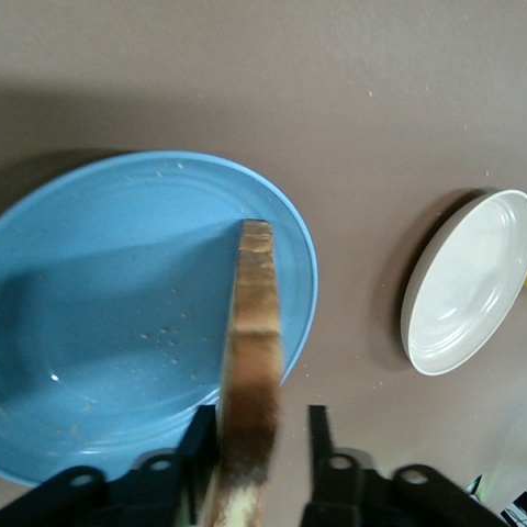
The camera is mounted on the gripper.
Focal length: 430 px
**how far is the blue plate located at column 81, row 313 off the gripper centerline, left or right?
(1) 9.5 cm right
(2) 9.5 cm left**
2

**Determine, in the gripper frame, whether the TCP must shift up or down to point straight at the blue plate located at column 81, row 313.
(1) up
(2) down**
1

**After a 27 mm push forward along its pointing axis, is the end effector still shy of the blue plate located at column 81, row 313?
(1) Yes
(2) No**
1

